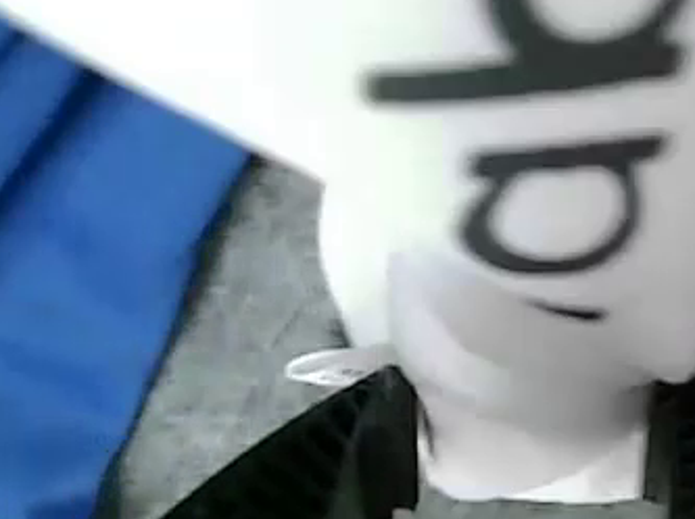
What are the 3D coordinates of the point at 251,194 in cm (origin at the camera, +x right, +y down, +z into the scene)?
(-1.0, -0.7, 10.6)

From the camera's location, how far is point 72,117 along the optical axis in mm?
102

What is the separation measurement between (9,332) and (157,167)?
30mm

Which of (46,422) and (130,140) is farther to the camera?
(46,422)

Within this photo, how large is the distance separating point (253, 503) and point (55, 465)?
39 millimetres

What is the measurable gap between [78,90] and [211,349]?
0.114 ft

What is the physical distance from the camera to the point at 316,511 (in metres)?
0.099

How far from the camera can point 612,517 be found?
126 mm

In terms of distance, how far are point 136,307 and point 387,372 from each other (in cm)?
3.1

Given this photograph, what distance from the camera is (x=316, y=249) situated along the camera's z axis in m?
0.109

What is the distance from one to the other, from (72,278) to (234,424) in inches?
1.07

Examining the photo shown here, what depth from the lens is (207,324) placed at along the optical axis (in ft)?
0.378

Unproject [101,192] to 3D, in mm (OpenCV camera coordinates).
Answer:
(-27, -7, 107)

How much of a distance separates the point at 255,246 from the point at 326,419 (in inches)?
0.85

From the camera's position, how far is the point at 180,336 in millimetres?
117

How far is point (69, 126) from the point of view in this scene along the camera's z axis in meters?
0.103

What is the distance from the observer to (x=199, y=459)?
126 mm

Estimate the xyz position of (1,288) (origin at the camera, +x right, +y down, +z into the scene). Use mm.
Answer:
(-40, 3, 116)

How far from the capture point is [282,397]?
120mm
